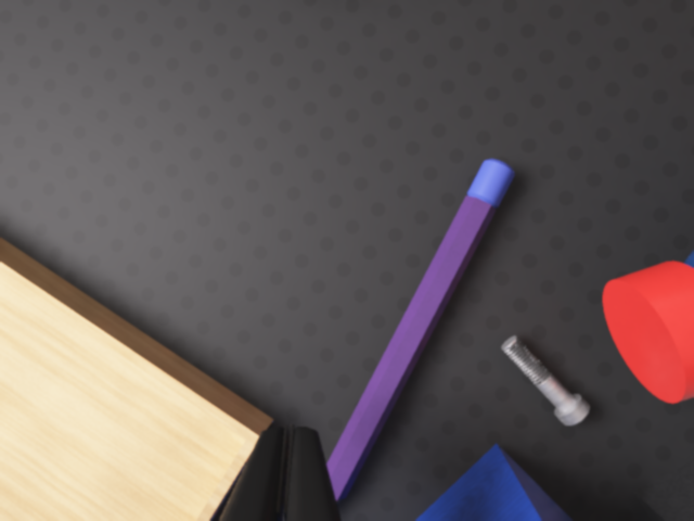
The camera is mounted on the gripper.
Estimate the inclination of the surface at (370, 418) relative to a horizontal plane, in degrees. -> 0
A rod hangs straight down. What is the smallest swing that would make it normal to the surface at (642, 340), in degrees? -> 90
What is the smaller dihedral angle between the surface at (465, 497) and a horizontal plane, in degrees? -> 90
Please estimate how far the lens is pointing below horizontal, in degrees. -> 84
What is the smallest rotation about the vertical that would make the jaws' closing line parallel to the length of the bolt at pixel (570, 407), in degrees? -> 47
